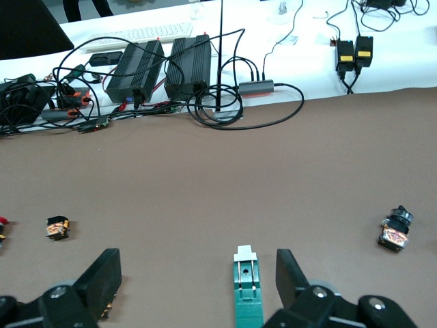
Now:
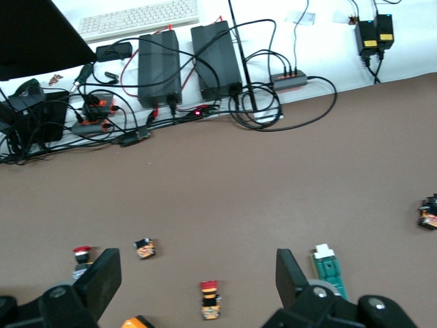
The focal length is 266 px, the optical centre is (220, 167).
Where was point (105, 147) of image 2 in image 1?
[65, 132]
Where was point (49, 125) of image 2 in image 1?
[23, 108]
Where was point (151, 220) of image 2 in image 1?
[78, 202]
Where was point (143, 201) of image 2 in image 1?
[79, 183]
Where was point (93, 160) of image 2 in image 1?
[50, 143]
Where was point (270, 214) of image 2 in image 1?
[202, 210]
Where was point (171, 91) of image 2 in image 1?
[137, 85]
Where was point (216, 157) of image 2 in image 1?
[164, 149]
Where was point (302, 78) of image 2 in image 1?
[269, 83]
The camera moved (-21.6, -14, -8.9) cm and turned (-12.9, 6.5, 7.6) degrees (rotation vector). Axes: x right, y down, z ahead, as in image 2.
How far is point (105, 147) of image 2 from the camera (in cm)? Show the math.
Match in image 1: (65, 132)
Lens distortion: small
Corrected for the turn = (65, 132) rotated by (12.9, -6.5, -7.6) degrees = (4, 89)
Parallax in x = 4 - 105 = -101 px
Pixels from centre = 4 - 220 = -216 px
Depth = (focal length * move right - pixels from centre * move ahead) / parallax = (266 * (-21.6) - (-216) * (-8.9)) / (-101) = (-5745.6 - 1922.4) / (-101) = -7668 / (-101) = 75.9 cm
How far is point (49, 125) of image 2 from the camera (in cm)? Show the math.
Match in image 1: (23, 108)
Lens distortion: small
Corrected for the turn = (23, 108) rotated by (12.9, -6.5, -7.6) degrees = (-58, 66)
Parallax in x = -58 - 49 = -107 px
Pixels from centre = -58 - 220 = -278 px
Depth = (focal length * move right - pixels from centre * move ahead) / parallax = (266 * (-21.6) - (-278) * (-8.9)) / (-107) = (-5745.6 - 2474.2) / (-107) = -8219.8 / (-107) = 76.8 cm
